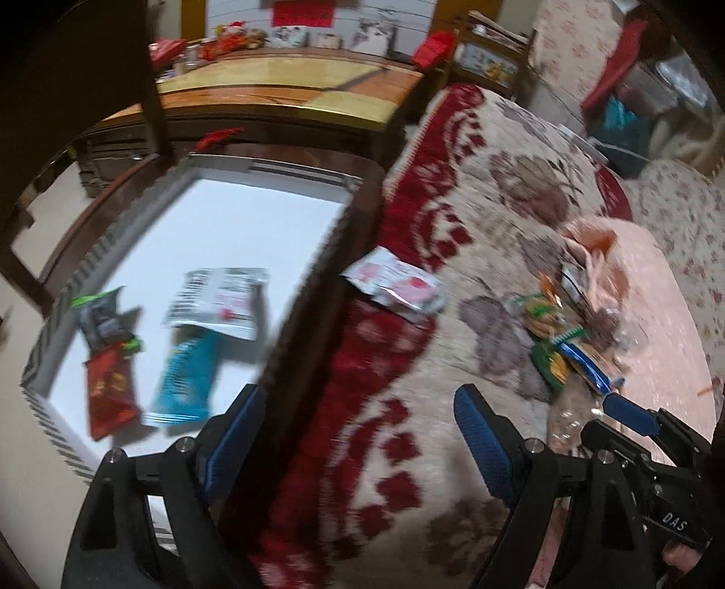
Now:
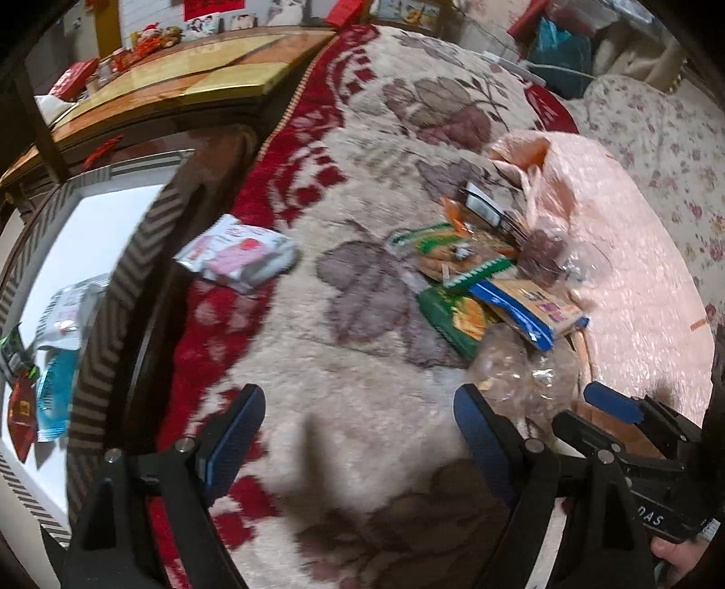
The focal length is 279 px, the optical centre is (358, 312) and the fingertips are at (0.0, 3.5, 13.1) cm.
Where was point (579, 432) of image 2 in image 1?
[609, 441]
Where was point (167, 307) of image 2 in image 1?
[335, 318]
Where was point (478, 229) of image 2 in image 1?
[564, 302]
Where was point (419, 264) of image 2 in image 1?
[526, 323]
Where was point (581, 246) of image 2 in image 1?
[629, 324]
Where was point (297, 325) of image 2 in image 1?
[453, 355]
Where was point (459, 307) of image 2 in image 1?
[553, 359]
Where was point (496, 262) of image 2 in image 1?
[577, 330]
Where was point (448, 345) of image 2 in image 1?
[545, 384]
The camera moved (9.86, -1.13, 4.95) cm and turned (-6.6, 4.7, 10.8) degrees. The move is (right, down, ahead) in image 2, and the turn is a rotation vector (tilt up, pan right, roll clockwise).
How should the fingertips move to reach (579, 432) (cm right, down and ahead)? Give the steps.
In image 1: (609, 441)
Lens distortion: too large to triangulate
Depth by eye: about 11.3 cm
Right of the camera: about 12.9 cm
Down from the camera: about 7.0 cm
From the fingertips = (right, down, depth) - fingertips = (12.9, 7.0, 11.3) - (0.0, 3.5, 13.1) = (12.9, 3.5, -1.8) cm
Between the fingers? no
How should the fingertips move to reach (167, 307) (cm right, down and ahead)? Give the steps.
In image 1: (335, 318)
Lens distortion: too large to triangulate
Depth by eye: about 16.4 cm
Right of the camera: about -13.6 cm
Down from the camera: about -0.4 cm
From the fingertips = (right, down, depth) - fingertips = (-13.6, -0.4, 16.4) - (0.0, 3.5, 13.1) = (-13.6, -3.9, 3.3) cm
Between the fingers? no
